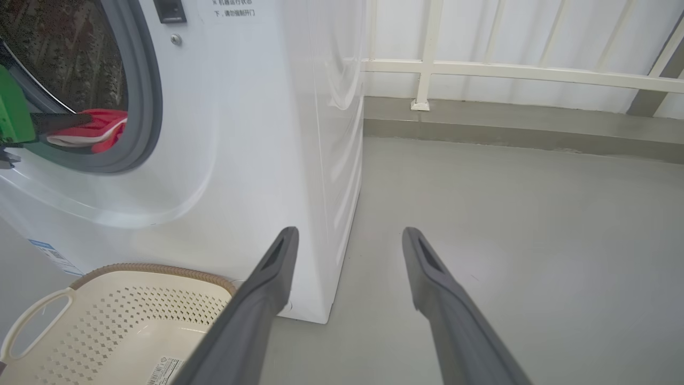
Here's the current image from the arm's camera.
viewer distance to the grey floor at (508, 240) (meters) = 0.570
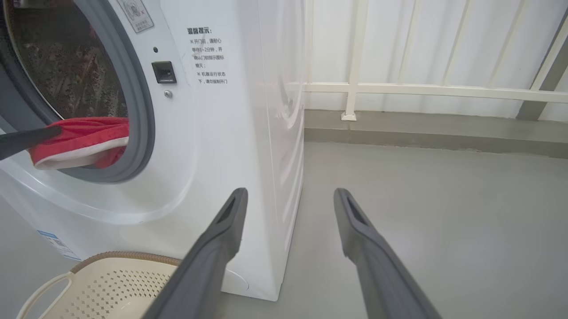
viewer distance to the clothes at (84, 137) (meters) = 0.285
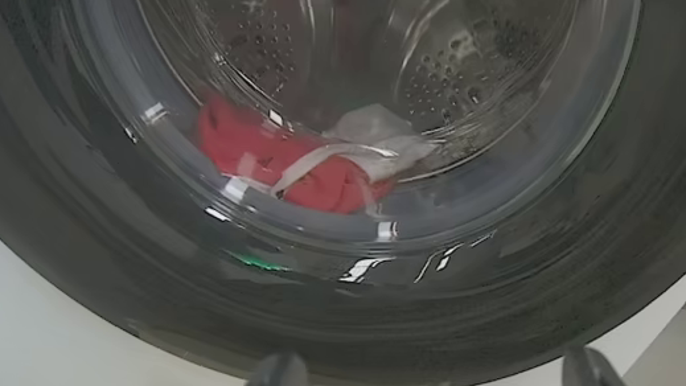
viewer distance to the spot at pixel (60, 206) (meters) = 0.385
